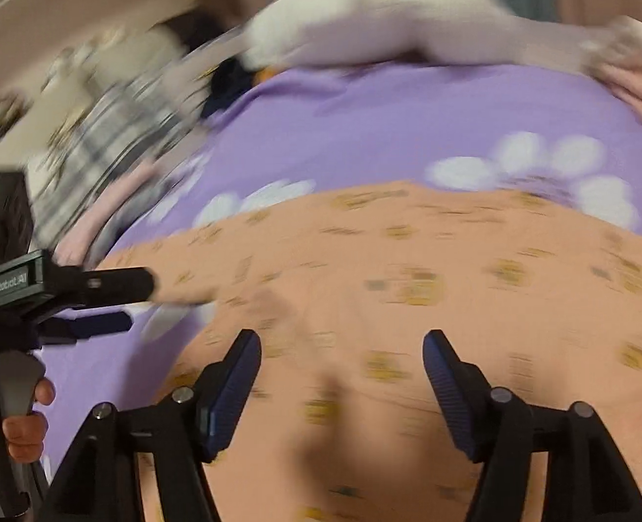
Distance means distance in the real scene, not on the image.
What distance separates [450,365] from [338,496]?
0.366 feet

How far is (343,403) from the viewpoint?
0.17 m

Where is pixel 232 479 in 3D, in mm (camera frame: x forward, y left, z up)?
(151, 60, -139)

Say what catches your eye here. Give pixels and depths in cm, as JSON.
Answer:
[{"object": "plaid fabric", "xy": [114, 132], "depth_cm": 65.5}, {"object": "white blanket", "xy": [384, 10], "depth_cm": 29.4}]

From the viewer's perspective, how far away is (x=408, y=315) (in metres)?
0.20

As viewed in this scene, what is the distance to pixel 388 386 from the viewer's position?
16.8 cm

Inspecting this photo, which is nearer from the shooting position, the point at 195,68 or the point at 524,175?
the point at 524,175

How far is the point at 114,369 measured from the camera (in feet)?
0.85

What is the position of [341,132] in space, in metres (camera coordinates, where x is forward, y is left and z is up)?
(0.413, -0.028, 0.187)

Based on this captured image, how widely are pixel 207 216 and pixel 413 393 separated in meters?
0.35

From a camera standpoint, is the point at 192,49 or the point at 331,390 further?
the point at 192,49

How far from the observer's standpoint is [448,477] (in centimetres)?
11.8

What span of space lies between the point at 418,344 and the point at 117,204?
0.55 metres

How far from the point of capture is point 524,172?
25.1 centimetres

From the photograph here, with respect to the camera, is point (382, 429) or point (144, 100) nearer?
point (382, 429)

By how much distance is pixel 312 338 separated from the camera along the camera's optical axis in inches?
8.23

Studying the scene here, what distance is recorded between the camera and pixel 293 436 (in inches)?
6.44

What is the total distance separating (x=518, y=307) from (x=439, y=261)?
2.83 inches
